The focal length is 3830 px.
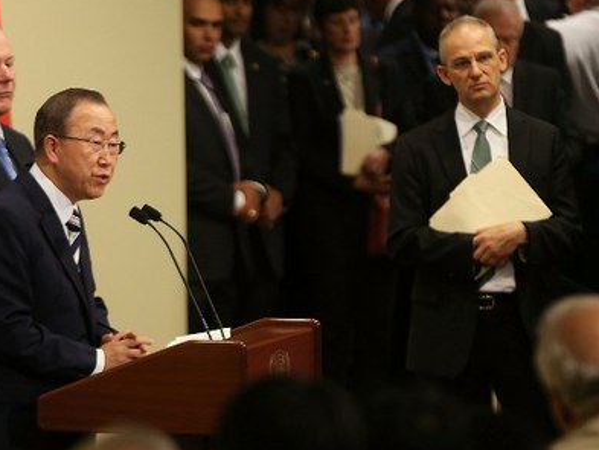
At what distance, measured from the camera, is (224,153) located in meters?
15.0

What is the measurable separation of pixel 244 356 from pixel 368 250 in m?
7.00

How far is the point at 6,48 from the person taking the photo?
11.4m

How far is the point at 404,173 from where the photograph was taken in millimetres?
12232

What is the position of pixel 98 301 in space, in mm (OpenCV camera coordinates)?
(-551, 209, 10491)

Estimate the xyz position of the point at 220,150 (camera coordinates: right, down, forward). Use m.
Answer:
(-0.31, -0.29, 14.96)

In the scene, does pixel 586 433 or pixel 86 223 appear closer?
pixel 586 433

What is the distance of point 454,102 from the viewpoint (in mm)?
14909

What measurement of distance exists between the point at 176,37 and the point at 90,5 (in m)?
0.79

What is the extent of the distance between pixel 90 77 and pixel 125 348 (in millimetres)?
3944

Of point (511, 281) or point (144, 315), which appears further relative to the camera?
point (144, 315)

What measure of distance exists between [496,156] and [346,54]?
12.7 ft

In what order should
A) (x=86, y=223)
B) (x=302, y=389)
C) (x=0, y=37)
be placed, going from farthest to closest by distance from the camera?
(x=86, y=223) → (x=0, y=37) → (x=302, y=389)

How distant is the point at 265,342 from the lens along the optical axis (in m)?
9.72

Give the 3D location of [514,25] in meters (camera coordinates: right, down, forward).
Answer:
(0.84, -0.78, 15.03)

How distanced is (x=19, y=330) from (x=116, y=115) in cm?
449

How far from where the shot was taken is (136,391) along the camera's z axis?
30.9ft

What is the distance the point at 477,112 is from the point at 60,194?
268 centimetres

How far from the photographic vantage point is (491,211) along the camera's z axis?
11.9 m

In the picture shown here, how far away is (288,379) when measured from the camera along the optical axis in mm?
5457

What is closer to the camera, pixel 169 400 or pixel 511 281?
pixel 169 400

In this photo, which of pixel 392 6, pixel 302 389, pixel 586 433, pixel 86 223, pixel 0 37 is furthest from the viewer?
pixel 392 6

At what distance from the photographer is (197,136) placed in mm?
14866
